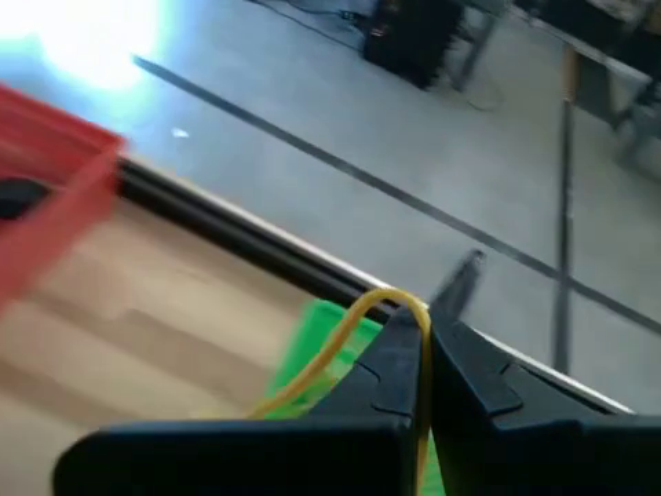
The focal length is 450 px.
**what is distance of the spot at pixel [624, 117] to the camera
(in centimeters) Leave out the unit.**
329.7

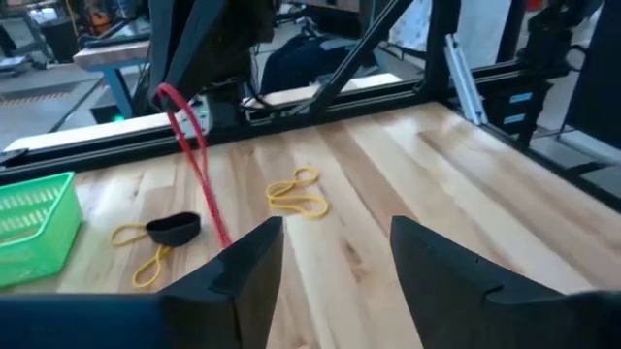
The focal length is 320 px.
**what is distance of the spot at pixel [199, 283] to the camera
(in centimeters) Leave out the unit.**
6.1

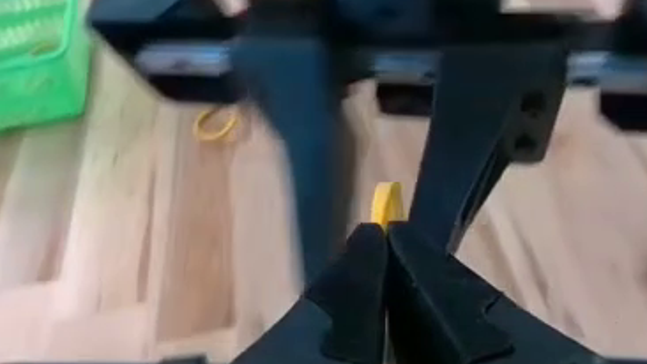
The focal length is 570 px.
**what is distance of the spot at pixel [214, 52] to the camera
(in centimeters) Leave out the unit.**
17.4

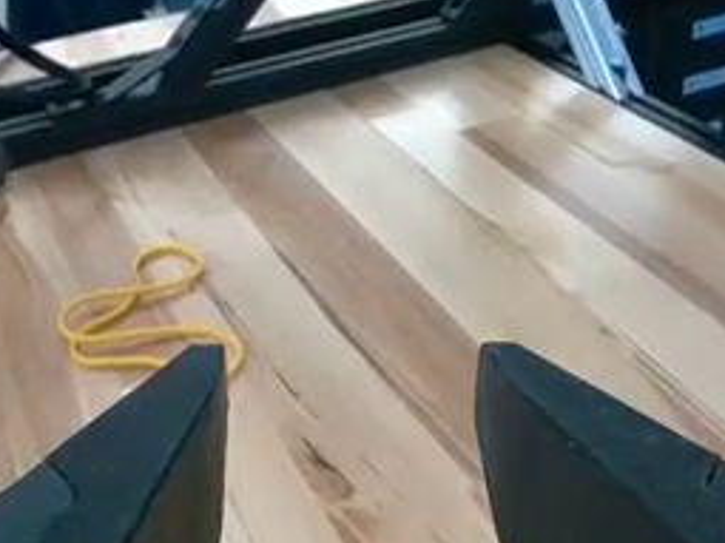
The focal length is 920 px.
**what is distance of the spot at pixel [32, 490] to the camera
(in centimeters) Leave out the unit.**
6.7

